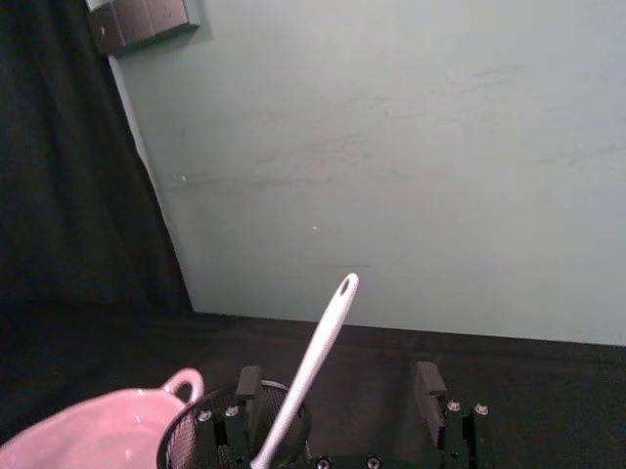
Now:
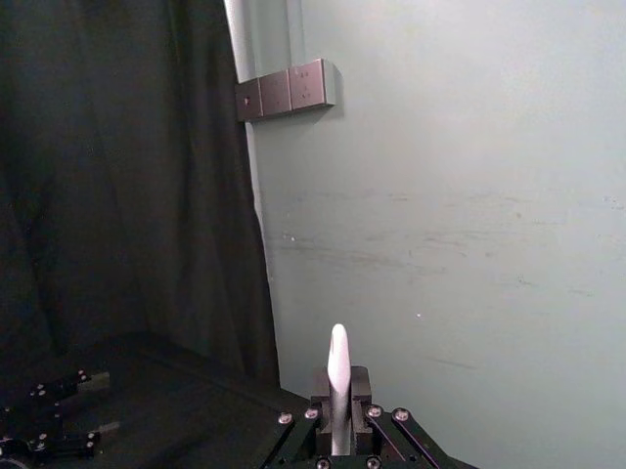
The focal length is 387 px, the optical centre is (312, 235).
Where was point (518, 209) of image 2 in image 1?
[385, 107]
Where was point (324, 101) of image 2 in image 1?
[187, 20]
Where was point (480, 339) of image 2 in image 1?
[371, 237]
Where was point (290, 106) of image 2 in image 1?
[153, 31]
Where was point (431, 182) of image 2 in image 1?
[306, 93]
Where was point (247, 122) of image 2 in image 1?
[111, 57]
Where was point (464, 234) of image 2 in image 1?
[342, 139]
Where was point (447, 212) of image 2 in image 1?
[324, 121]
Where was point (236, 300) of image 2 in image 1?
[135, 250]
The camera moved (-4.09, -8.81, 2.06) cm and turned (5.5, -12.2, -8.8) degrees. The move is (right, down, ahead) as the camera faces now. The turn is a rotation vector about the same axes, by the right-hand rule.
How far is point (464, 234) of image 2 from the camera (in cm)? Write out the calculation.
In image 1: (342, 139)
Lens distortion: small
Corrected for the turn = (342, 139) rotated by (-5.5, 12.2, 8.8) degrees = (438, 187)
Shift in y = 187 - 234 = -47 px
Pixels from centre = 187 - 235 = -48 px
Depth = (focal length * move down - pixels from centre * move ahead) / shift = (387 * (-8.81) - (-48) * 2.06) / (-47) = (-3409.47 - (-98.88)) / (-47) = -3310.59 / (-47) = 70.4 cm
